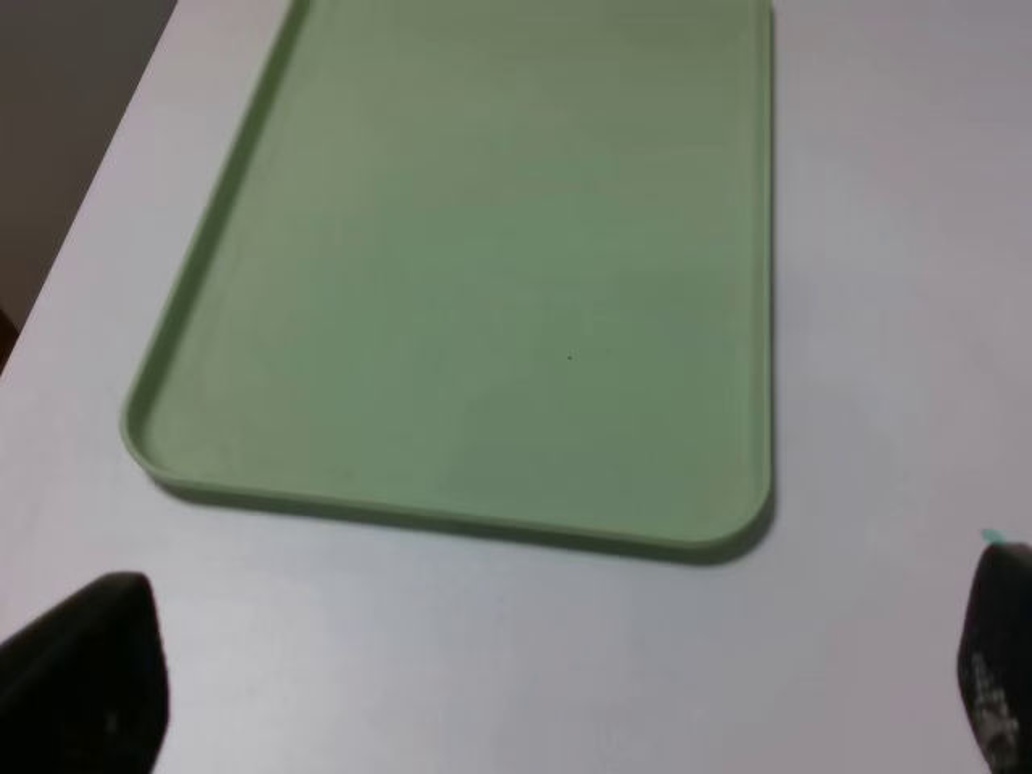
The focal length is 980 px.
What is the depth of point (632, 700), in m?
0.354
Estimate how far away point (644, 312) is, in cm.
45.1
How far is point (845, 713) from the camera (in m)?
0.351
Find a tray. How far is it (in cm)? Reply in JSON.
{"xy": [471, 299], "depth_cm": 45.7}
